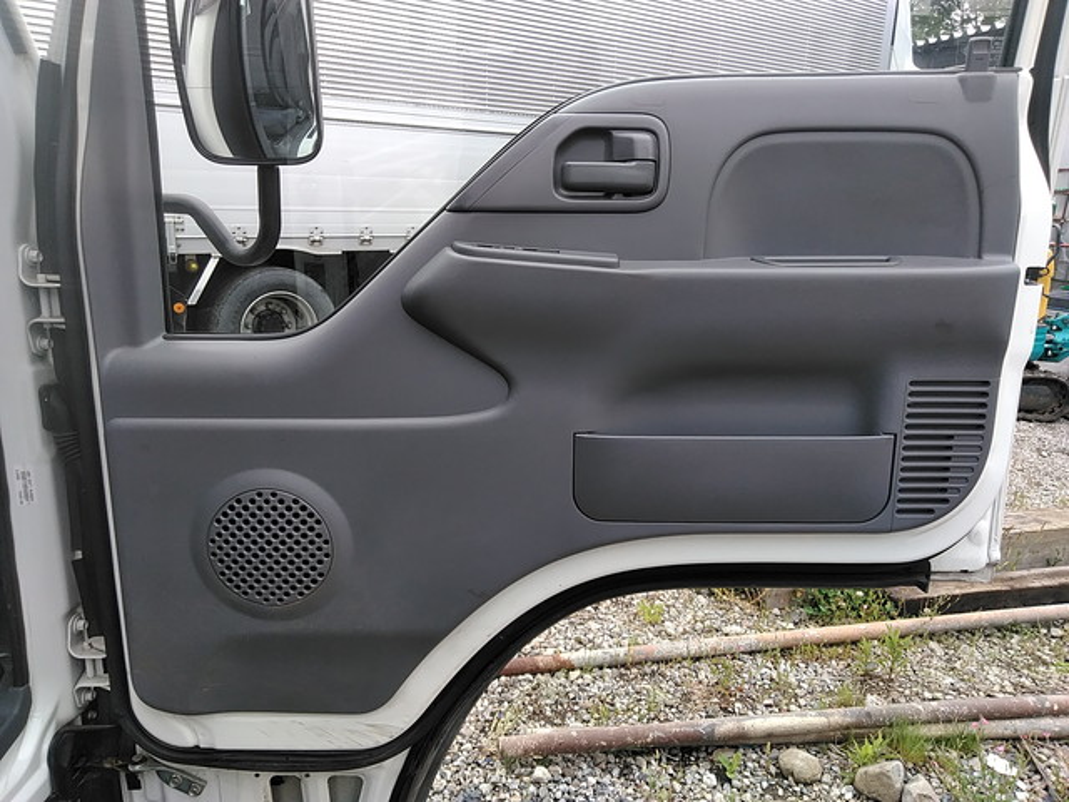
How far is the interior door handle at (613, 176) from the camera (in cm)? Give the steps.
Opposite edges: (559, 179), (656, 178)
Real size ≈ 10.9 cm
Size in pixels = √((656 − 559)² + (179 − 178)²) = 97 px
Focal length ≈ 830 px
Depth = focal length × real size ÷ size in pixels = 830 × 10.9 ÷ 97 = 93.3 cm
